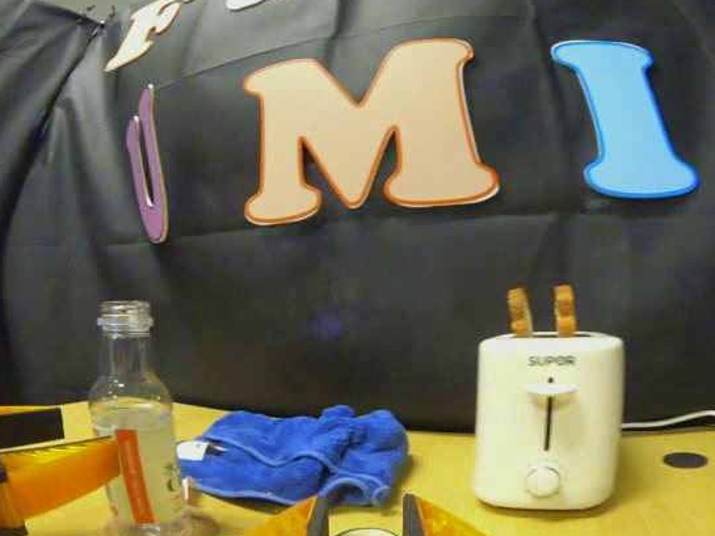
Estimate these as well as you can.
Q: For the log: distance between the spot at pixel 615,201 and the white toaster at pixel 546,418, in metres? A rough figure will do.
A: Straight line: 0.39m.
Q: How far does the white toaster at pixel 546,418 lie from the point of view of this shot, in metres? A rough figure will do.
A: It's roughly 0.30m from the lens.
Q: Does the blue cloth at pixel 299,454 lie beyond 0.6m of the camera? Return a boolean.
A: False
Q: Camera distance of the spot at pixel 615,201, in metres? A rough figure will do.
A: 0.51m, roughly.
